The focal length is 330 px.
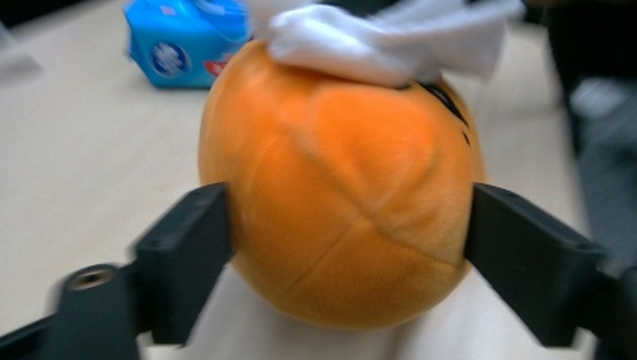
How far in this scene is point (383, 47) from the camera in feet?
0.279

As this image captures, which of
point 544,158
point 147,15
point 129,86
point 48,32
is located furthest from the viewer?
point 48,32

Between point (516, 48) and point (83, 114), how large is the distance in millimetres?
413

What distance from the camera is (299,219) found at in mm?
78

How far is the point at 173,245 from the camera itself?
63mm

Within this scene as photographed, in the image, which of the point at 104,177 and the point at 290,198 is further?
the point at 104,177

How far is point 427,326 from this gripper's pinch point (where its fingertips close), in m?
0.079

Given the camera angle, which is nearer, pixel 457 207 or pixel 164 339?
pixel 164 339

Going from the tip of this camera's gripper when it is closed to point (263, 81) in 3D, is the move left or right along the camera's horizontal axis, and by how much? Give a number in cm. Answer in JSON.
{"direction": "left", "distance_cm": 2.5}

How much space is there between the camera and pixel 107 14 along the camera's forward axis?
450 mm

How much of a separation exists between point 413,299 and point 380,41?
0.218 feet

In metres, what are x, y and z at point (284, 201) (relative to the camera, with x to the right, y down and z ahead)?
(-0.008, 0.005, 0.078)

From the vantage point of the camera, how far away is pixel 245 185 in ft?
0.273

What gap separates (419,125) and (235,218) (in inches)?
2.11

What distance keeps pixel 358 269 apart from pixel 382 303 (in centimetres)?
1.2

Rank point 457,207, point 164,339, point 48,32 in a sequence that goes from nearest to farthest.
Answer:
point 164,339
point 457,207
point 48,32

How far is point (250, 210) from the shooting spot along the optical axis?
0.271 ft

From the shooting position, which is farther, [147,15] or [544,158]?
[147,15]

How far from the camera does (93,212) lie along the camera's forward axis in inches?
7.99

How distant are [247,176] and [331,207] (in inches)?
0.92

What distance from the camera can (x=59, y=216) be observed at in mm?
202

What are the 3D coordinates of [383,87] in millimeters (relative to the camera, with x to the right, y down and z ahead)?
(18, -25, 88)

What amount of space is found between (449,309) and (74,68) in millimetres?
414

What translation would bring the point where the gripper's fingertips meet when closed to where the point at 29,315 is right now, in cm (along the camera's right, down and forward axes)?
(-15.1, 5.9, 4.6)

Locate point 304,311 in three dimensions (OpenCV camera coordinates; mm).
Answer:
(-4, 34, 85)

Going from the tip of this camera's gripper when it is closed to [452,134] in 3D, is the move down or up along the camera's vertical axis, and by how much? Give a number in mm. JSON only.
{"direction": "up", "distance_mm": 20}

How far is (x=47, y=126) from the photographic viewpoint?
0.270 meters
